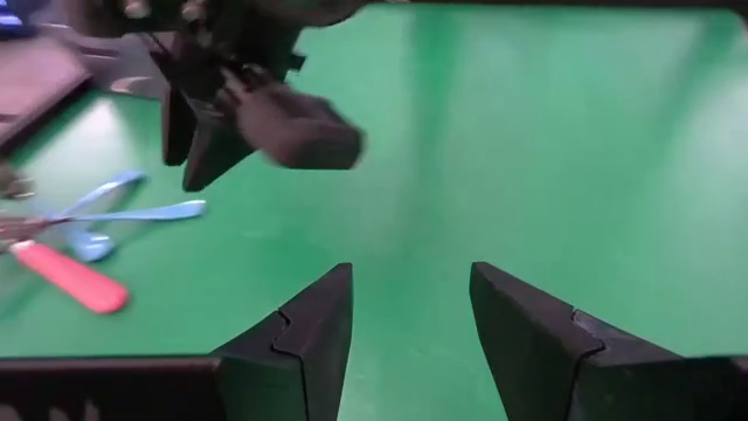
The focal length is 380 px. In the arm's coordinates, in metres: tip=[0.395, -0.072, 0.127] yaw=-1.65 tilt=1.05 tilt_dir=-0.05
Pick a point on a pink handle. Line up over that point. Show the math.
Pink handle: at (91, 288)
Going straight down, the gripper lands at: (411, 398)
Error right in the picture ≈ -0.217 m
Error up in the picture ≈ 0.073 m
Picture right, in the arm's axes = (cos(yaw), sin(yaw)) = (cos(-1.65), sin(-1.65)) = (-0.079, -0.997)
Picture up, in the arm's axes = (-sin(yaw), cos(yaw)) = (0.997, -0.079)
Move = error right × picture right + error up × picture up = -0.217 × (-0.079, -0.997) + 0.073 × (0.997, -0.079) = (0.090, 0.211) m
New position = tip + move = (0.395, -0.072) + (0.090, 0.211) = (0.485, 0.139) m
Length of the move = √(0.090² + 0.211²) = 0.229 m
Lined up already (within 0.02 m)? 0.229 ≥ 0.02, so no
